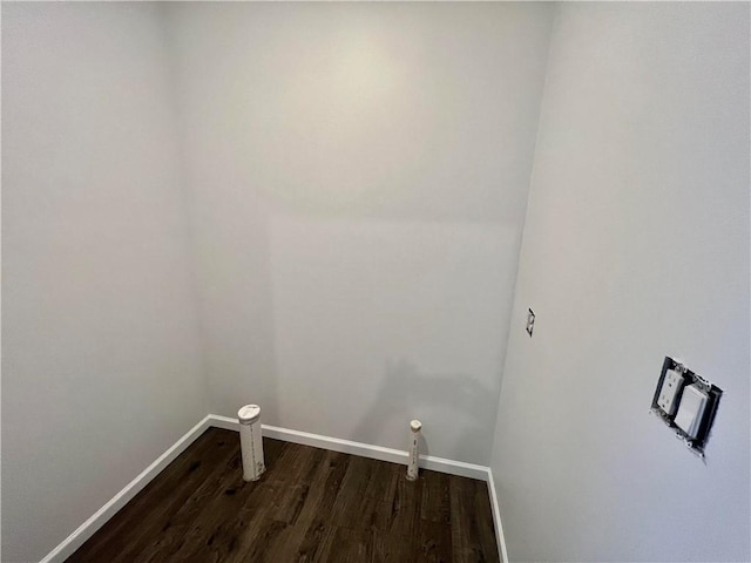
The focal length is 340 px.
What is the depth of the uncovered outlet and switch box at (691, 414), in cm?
51.8
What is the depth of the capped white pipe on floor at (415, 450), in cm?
188.9
